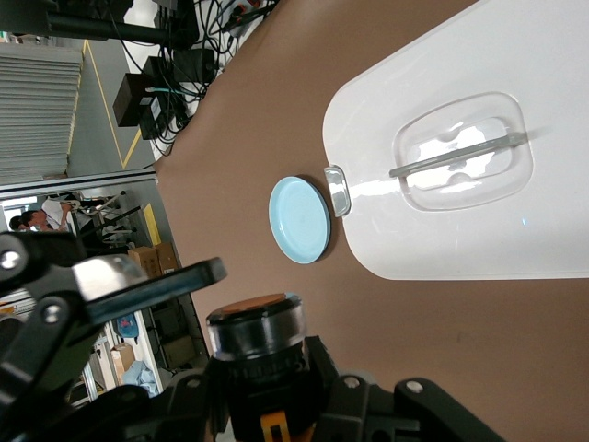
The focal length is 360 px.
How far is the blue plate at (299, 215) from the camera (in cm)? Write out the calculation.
Real size: about 17.9 cm
Edge pixels: (293, 177), (305, 262)
Apparent size = sqrt((305 - 293)^2 + (262 - 177)^2) = 86 px
Depth = focal length * real size / apparent size = 360 * 17.9 / 86 = 74.9 cm
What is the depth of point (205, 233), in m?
1.130
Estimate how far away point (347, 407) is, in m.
0.099
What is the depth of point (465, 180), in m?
0.329
